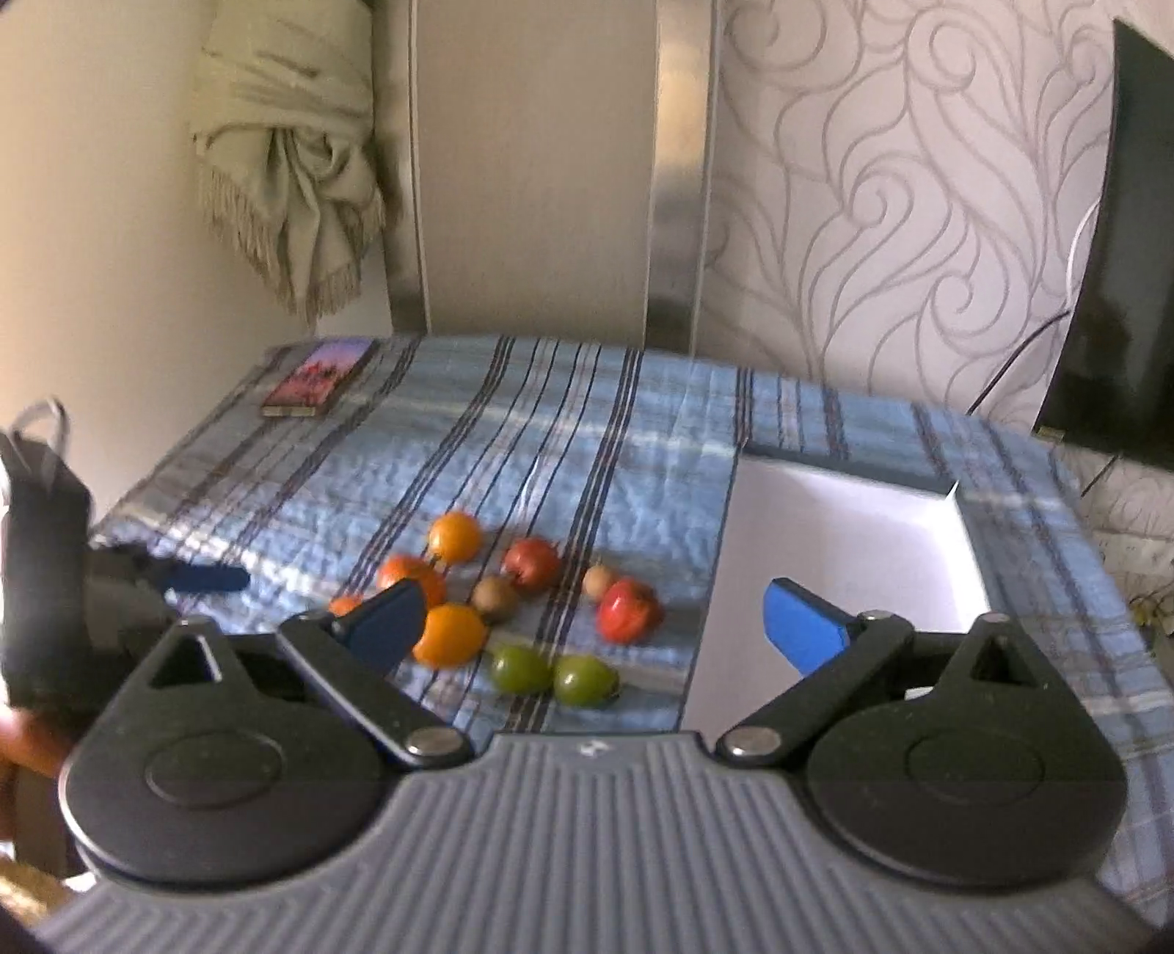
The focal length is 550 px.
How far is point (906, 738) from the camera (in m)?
0.050
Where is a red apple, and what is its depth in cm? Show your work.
Location: (532, 561)
Edge pixels: (514, 543), (550, 586)
Size in the image = √((550 − 514)² + (586 − 543)²) = 56 px
Actual size ≈ 3.1 cm
Distance from the camera = focal length × actual size ÷ size in the image = 550 × 3.1 ÷ 56 = 30.4 cm
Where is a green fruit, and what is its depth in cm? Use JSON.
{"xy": [585, 680], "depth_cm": 23.6}
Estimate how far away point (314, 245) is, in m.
0.531
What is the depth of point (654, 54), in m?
0.441
